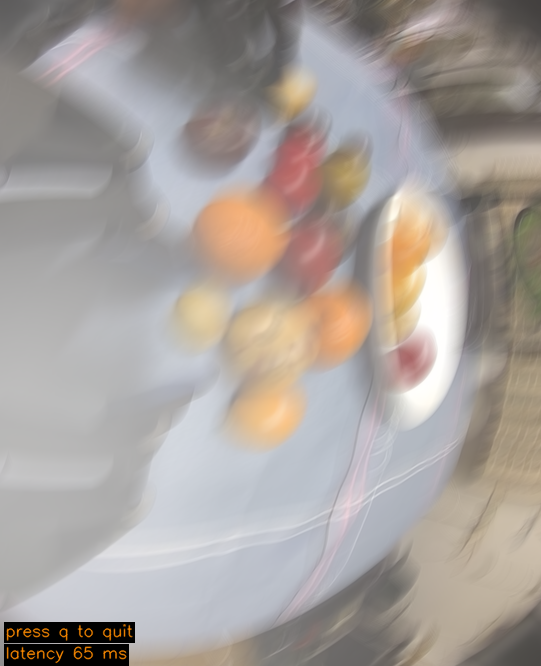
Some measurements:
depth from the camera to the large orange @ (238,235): 103 millimeters
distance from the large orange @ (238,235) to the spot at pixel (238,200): 19 millimeters
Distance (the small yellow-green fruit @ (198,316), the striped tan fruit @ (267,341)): 33 millimeters
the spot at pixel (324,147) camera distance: 178 millimeters
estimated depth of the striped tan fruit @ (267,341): 114 millimeters
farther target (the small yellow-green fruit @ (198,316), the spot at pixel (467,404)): The spot at pixel (467,404)
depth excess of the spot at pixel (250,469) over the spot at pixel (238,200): 40 millimeters
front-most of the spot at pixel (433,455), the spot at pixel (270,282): The spot at pixel (270,282)
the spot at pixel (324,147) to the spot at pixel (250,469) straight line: 257 millimeters
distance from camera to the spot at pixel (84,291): 92 millimeters
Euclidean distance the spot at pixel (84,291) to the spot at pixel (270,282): 102 millimeters
